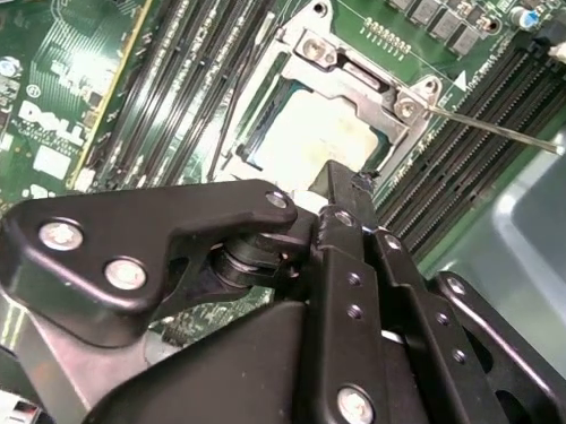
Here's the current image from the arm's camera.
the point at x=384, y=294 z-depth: 11cm
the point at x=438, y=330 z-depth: 9cm
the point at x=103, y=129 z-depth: 17cm
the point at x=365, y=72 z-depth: 18cm
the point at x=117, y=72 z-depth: 15cm
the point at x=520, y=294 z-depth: 18cm
